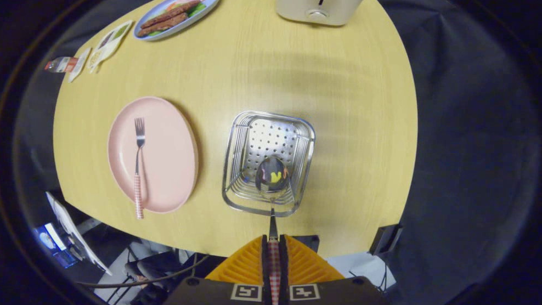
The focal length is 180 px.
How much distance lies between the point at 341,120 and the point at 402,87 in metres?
0.15

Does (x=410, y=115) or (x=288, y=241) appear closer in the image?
(x=288, y=241)

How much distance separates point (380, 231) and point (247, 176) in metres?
0.28

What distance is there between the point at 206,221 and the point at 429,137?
0.61 meters

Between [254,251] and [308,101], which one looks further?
[308,101]

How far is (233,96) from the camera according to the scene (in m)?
0.24

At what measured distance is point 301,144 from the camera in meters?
0.23

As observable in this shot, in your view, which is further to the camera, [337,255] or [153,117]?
[337,255]

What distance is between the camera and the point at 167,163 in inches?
10.00

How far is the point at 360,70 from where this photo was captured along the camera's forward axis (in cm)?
23.1

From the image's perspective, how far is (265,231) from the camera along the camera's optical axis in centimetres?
27.0

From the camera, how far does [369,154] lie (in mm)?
250

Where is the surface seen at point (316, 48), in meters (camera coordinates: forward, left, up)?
(0.228, -0.070, 0.194)

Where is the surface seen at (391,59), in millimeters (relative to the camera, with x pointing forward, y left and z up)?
(221, -214, 200)

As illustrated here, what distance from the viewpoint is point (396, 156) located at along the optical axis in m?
0.25

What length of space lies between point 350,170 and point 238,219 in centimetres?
20.3

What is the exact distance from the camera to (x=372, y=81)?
0.23m

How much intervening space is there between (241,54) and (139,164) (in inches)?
10.81

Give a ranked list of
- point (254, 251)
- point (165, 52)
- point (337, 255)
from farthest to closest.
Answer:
point (337, 255) → point (165, 52) → point (254, 251)

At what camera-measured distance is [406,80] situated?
0.740ft

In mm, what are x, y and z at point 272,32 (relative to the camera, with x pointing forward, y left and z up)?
(225, 1, 228)

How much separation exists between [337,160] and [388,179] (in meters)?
0.11

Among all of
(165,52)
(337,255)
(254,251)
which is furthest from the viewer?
(337,255)
